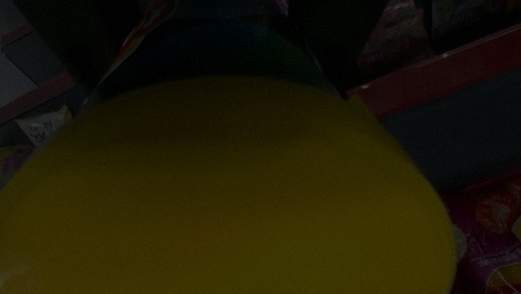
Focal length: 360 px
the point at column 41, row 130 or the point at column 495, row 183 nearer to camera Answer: the point at column 495, row 183
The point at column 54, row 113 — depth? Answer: roughly 30.1 inches
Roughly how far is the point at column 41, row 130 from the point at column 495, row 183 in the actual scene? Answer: roughly 34.2 inches
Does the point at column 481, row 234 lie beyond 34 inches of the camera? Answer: no
